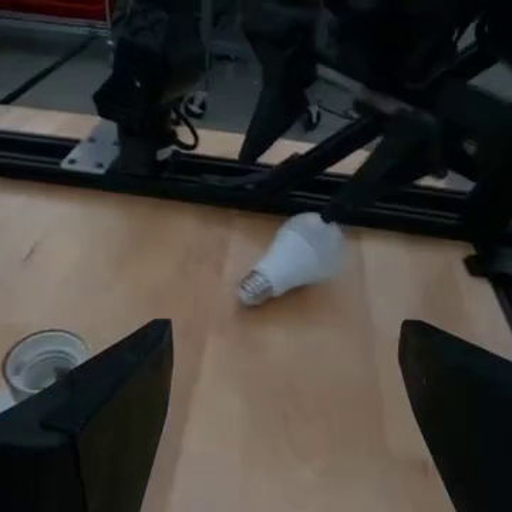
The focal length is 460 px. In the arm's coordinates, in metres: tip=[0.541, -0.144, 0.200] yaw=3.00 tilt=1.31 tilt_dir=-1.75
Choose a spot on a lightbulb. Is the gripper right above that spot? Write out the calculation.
Lightbulb: pixel (290, 262)
Spot straight below the gripper: below the picture
Error right in the picture ≈ 0.045 m
Error up in the picture ≈ 0.227 m
Picture right, in the arm's axes = (cos(yaw), sin(yaw)) = (cos(3.00), sin(3.00)) = (-0.990, 0.141)
Picture up, in the arm's axes = (-sin(yaw), cos(yaw)) = (-0.141, -0.990)
Move = error right * picture right + error up * picture up = 0.045 * (-0.990, 0.141) + 0.227 * (-0.141, -0.990) = (-0.077, -0.218) m
Target = tip + move = (0.541, -0.144) + (-0.077, -0.218) = (0.464, -0.362) m
Length of the move = sqrt((-0.077)^2 + (-0.218)^2) = 0.231 m
Lined up (within 0.02 m)? 0.231 >= 0.02, so no
